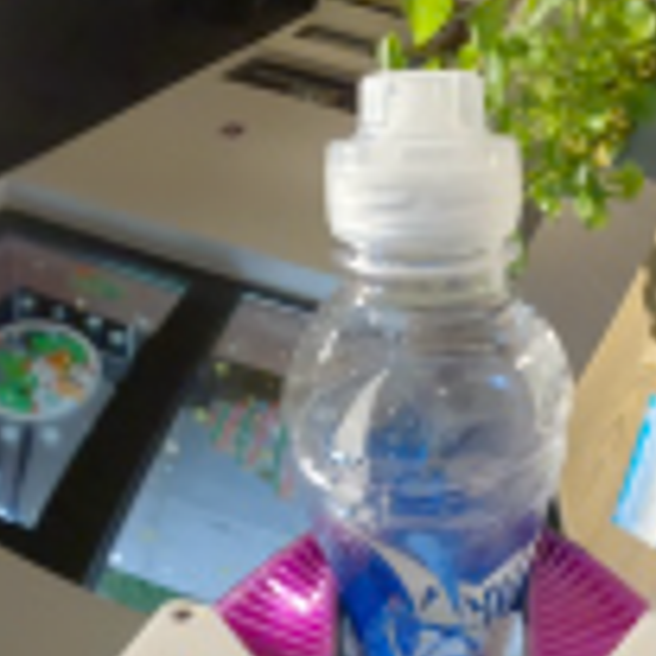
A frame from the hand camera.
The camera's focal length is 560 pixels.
is pixel (277, 156) closer than 1 meter to the camera
[A] No
[B] Yes
[A]
Check which of pixel (187, 181) and pixel (105, 404) is farther from the camera.
[A] pixel (105, 404)
[B] pixel (187, 181)
[B]
Is pixel (47, 519) nearer the camera than pixel (22, 15), or is it the reverse?
[A] pixel (22, 15)
[B] pixel (47, 519)
[B]
Which is nearest the camera out of pixel (105, 130) and pixel (143, 181)?
[A] pixel (105, 130)
[B] pixel (143, 181)
[B]
